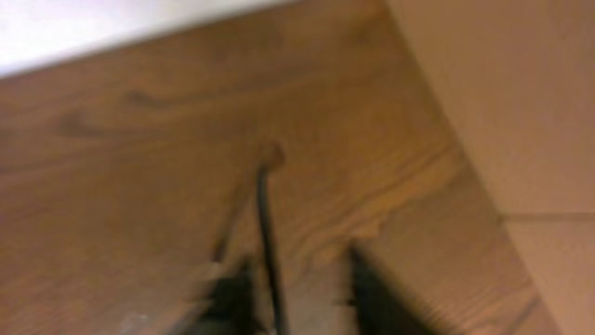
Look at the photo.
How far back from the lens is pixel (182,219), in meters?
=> 0.357 meters
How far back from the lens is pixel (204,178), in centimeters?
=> 37.3 centimeters
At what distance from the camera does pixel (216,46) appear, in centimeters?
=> 41.4 centimeters
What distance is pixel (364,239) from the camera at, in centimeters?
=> 39.6 centimeters
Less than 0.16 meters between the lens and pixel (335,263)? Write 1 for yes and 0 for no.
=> 0
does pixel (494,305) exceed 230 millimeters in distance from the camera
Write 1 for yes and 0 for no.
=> 1
